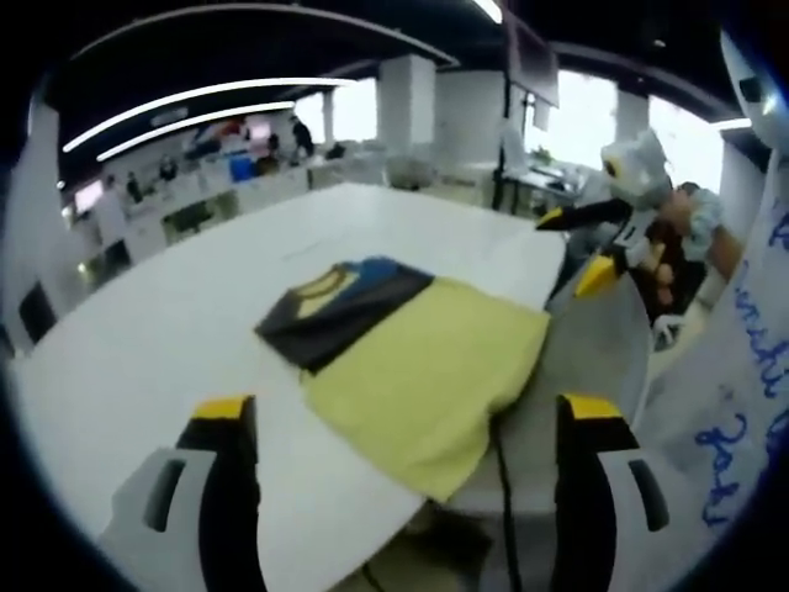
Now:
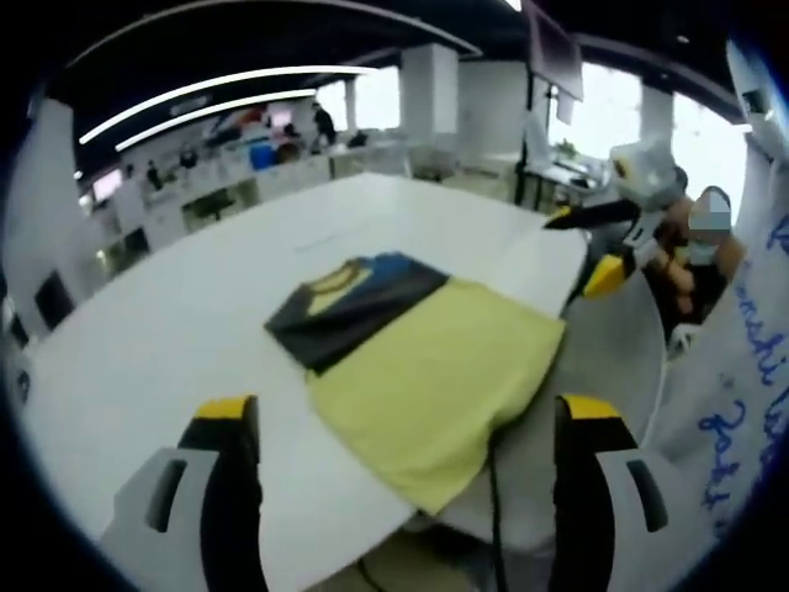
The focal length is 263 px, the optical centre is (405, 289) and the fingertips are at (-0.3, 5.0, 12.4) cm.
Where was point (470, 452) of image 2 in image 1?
[471, 439]
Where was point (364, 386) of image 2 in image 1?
[359, 383]
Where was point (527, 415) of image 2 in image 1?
[520, 402]
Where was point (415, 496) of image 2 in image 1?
[423, 485]
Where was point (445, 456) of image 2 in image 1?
[446, 446]
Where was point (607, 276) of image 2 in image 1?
[599, 276]
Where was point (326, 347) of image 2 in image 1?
[318, 348]
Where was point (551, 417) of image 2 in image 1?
[552, 414]
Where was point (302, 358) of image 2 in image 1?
[295, 359]
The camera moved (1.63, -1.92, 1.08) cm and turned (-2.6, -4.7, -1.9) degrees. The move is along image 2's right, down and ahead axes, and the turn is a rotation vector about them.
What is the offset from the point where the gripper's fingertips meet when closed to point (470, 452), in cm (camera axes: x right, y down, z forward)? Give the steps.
Match in image 1: (471, 439)
Lens distortion: too large to triangulate
Depth ≈ 24.0 cm
Right of the camera ≈ 7.1 cm
Down from the camera ≈ 17.7 cm
Offset = (right, down, depth) - fingertips = (7.1, 17.7, 24.0) - (-0.3, 5.0, 12.4) = (7.4, 12.7, 11.6) cm
Between the fingers? no
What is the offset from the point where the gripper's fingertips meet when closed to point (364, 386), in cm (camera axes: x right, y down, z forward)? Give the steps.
Match in image 1: (359, 383)
Lens distortion: small
With the camera's turn undone = (359, 383) rotated by (2.6, 4.7, 1.9) degrees = (379, 368)
Parallax in y = 368 - 386 = -18 px
Pixels from centre = 368 - 289 = 79 px
Depth = (focal length · move down - pixels from centre · move ahead) / parallax = (263 · (-1.92) - 79 · 1.08) / (-18) = (-504.96 - 85.32) / (-18) = -590.28 / (-18) = 32.8 cm
Right of the camera ≈ -5.4 cm
Down from the camera ≈ 12.9 cm
Offset = (right, down, depth) - fingertips = (-5.4, 12.9, 32.8) - (-0.3, 5.0, 12.4) = (-5.1, 7.9, 20.4) cm
Between the fingers? no
